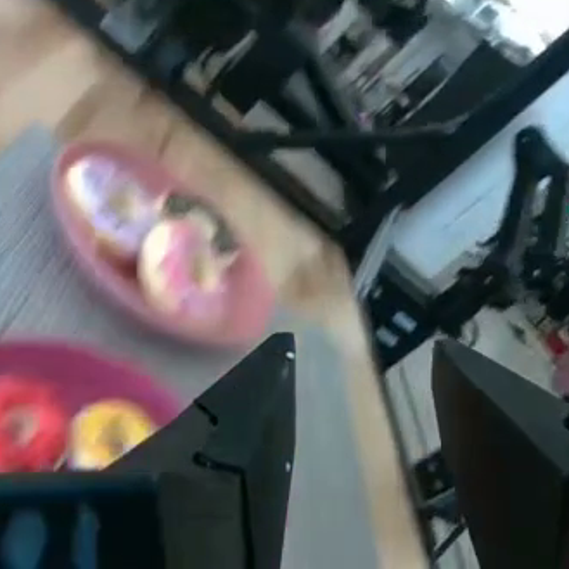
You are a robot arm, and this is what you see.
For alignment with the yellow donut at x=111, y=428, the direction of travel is left.
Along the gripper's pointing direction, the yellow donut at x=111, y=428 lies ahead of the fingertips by 13.6 centimetres.
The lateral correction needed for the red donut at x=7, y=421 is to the left.
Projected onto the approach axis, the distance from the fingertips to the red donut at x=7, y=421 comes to 10.2 centimetres.
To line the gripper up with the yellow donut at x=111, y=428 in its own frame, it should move 11.5 centimetres left and 11.6 centimetres down.
